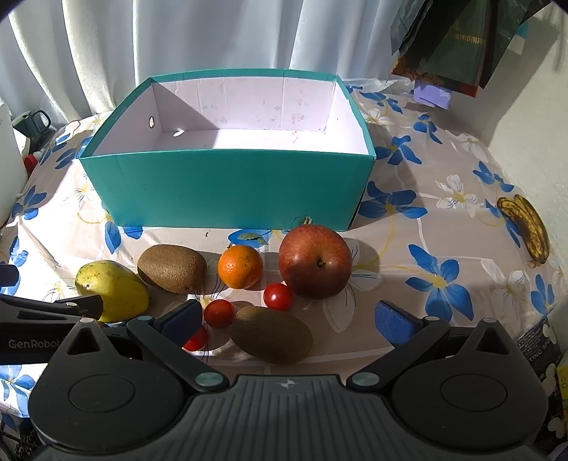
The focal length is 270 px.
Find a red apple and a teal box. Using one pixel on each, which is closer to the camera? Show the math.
Red apple: pixel (314, 263), depth ~ 21.9 cm
Teal box: pixel (263, 120), depth ~ 39.4 cm
Comparison: 21.9 < 39.4
Answer: red apple
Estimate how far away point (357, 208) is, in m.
0.273
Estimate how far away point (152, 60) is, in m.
0.394
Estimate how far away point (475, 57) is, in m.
0.258
